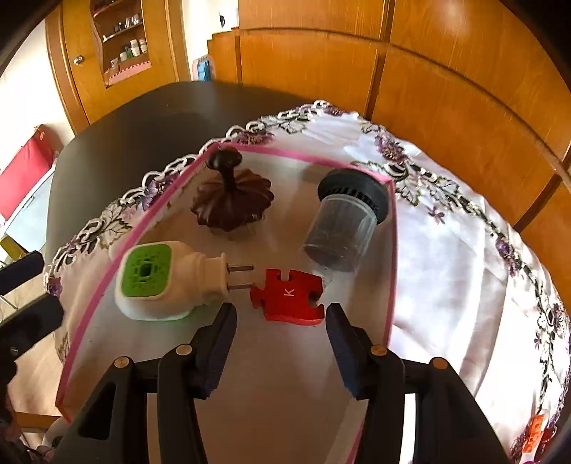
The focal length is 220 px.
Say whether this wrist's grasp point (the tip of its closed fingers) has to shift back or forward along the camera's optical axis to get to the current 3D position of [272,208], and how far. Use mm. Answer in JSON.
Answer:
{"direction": "forward", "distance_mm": 59}

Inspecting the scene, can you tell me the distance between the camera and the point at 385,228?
0.16m

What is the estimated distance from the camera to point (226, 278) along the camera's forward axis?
0.12m

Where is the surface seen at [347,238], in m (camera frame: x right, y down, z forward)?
(0.038, -0.006, 0.122)

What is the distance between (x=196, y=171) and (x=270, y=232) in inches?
3.92

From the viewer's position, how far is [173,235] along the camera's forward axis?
173 millimetres

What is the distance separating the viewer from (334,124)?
0.29 m

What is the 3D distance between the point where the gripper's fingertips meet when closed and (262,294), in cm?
1.5

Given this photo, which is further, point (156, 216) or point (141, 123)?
point (141, 123)

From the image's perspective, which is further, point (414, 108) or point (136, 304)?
point (414, 108)

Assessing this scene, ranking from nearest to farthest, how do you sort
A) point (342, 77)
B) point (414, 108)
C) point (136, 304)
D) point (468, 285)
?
1. point (136, 304)
2. point (468, 285)
3. point (414, 108)
4. point (342, 77)

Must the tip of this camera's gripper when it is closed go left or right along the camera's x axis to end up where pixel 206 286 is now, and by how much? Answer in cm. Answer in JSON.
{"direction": "left", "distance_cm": 4.2}

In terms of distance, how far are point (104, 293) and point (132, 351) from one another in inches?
1.84

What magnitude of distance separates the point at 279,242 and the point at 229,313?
79 millimetres

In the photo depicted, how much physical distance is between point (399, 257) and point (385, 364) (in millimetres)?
126

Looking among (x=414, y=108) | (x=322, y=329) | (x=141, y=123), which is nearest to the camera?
(x=322, y=329)

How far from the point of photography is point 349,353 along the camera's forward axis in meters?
0.07

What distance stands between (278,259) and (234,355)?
0.248 ft

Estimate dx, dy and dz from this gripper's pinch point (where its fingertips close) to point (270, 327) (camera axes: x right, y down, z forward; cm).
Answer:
(-0.8, 1.3, 0.6)

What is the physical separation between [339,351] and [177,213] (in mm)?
171

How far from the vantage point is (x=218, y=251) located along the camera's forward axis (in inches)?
6.49

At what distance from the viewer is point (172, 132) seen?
0.985ft

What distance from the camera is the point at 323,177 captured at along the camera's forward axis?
0.655 ft

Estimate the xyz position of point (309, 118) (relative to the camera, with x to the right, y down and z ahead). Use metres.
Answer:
(0.046, -0.204, 0.298)

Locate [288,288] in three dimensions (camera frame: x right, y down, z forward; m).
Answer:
(0.005, 0.024, 0.134)

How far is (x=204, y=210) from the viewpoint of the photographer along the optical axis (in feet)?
0.50
